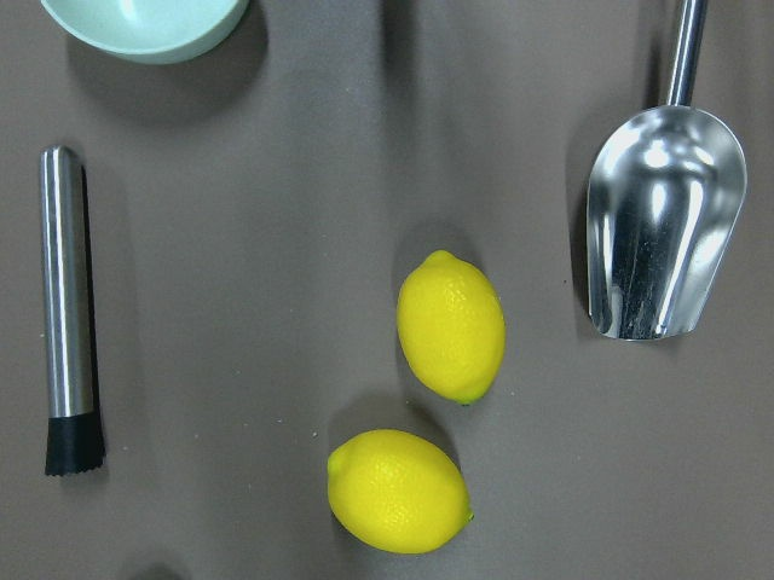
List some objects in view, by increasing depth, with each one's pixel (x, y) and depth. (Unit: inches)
yellow lemon: [394, 491]; 12.3 in
yellow lemon: [451, 334]; 12.4 in
metal muddler: [75, 440]; 13.5 in
metal scoop: [666, 191]; 14.0 in

